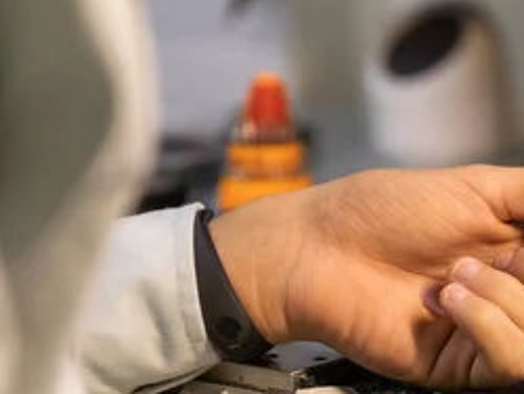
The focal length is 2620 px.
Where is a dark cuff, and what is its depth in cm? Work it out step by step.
Position in the image: (223, 302)
Edge pixels: (198, 216), (244, 359)
Size in pixels = √((244 - 198)² + (359 - 216)²) = 150 px
Real size ≈ 5.5 cm
Depth = focal length · real size / size in pixels = 2620 · 5.5 / 150 = 96.1 cm
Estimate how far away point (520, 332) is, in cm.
92.6
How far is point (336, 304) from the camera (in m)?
0.966
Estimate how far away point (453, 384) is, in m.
0.956
